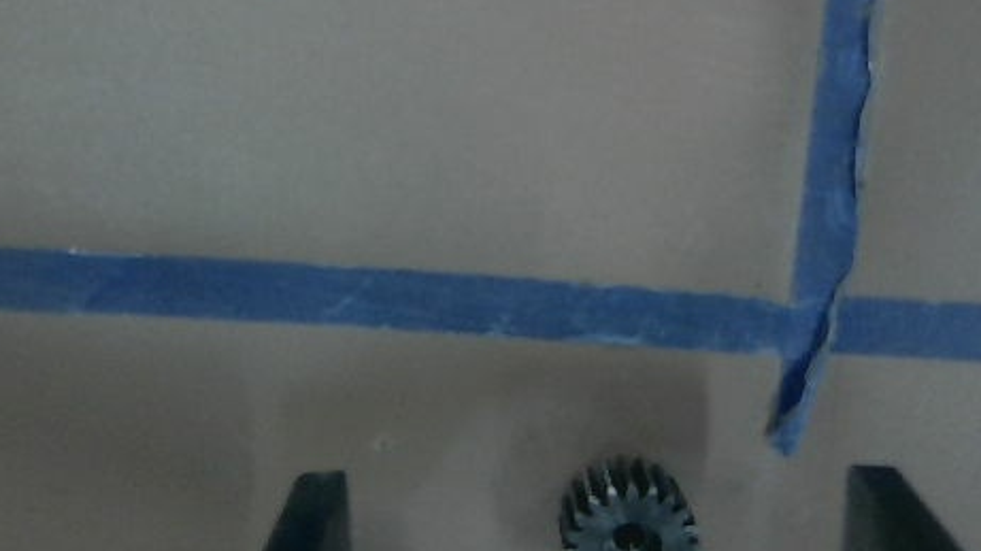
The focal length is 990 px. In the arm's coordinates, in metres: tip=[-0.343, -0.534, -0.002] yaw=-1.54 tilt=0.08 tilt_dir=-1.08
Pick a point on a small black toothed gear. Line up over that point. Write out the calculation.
Small black toothed gear: pixel (626, 520)
Going straight down, the gripper lands at: (593, 504)
Offset right in the picture ≈ 0.006 m
Offset up in the picture ≈ -0.002 m
Picture right, in the arm's axes = (cos(yaw), sin(yaw)) = (cos(-1.54), sin(-1.54)) = (0.031, -1.000)
Picture up, in the arm's axes = (-sin(yaw), cos(yaw)) = (1.000, 0.031)
Move = offset right × picture right + offset up × picture up = 0.006 × (0.031, -1.000) + (-0.002) × (1.000, 0.031) = (-0.002, -0.006) m
New position = tip + move = (-0.343, -0.534) + (-0.002, -0.006) = (-0.345, -0.540) m
Length of the move = √((-0.002)² + (-0.006)²) = 0.006 m
Lined up before the move (within 0.02 m)? 0.006 < 0.02, so yes
